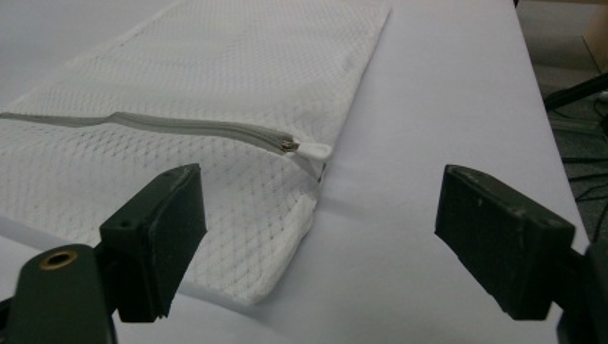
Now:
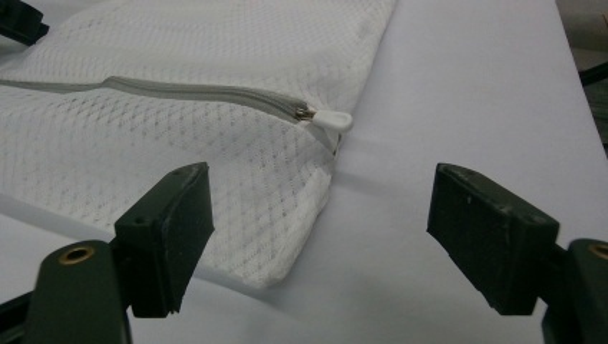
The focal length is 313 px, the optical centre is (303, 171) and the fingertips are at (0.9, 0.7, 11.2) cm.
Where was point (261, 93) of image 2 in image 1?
[251, 128]
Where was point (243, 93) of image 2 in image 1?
[234, 129]
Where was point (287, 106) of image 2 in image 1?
[274, 140]
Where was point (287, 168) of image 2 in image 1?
[274, 195]
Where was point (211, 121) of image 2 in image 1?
[206, 153]
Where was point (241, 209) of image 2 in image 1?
[232, 234]
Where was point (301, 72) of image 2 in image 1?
[288, 107]
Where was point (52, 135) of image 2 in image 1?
[62, 167]
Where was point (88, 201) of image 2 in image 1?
[93, 226]
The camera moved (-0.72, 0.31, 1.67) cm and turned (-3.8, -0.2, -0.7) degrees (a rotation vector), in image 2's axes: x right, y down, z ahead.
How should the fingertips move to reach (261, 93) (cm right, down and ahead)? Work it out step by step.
Match in image 1: (251, 128)
Lens distortion: small
With the camera's turn undone = (251, 128) rotated by (3.8, 0.2, 0.7) degrees = (252, 106)
Parallax in y = 106 - 93 = 13 px
Pixels from centre = 106 - 171 = -65 px
Depth = (focal length * move down - pixels from centre * move ahead) / parallax = (313 * 0.31 - (-65) * 1.67) / 13 = (97.03 - (-108.55)) / 13 = 205.58 / 13 = 15.8 cm
Right of the camera = (x - centre x) * depth / focal length = (261 - 303) * 15.8 / 313 = -2.1 cm
Down from the camera = (y - centre y) * depth / focal length = (93 - 171) * 15.8 / 313 = -3.9 cm
Offset = (right, down, depth) - fingertips = (-2.1, -3.9, 15.8) - (0.9, 0.7, 11.2) = (-3.0, -4.6, 4.6) cm
Would closing now pinch that exact spot? no
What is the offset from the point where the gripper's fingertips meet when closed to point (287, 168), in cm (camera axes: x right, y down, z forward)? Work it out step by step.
Match in image 1: (274, 195)
Lens distortion: small
With the camera's turn undone = (274, 195) rotated by (3.8, 0.2, 0.7) degrees = (275, 174)
Parallax in x = 275 - 287 = -12 px
Pixels from centre = 275 - 303 = -28 px
Depth = (focal length * move right - pixels from centre * move ahead) / parallax = (313 * (-0.72) - (-28) * 1.67) / (-12) = (-225.36 - (-46.76)) / (-12) = -178.6 / (-12) = 14.9 cm
Right of the camera = (x - centre x) * depth / focal length = (287 - 303) * 14.9 / 313 = -0.8 cm
Down from the camera = (y - centre y) * depth / focal length = (168 - 171) * 14.9 / 313 = -0.1 cm
Offset = (right, down, depth) - fingertips = (-0.8, -0.1, 14.9) - (0.9, 0.7, 11.2) = (-1.7, -0.8, 3.7) cm
Would closing now pinch that exact spot? no
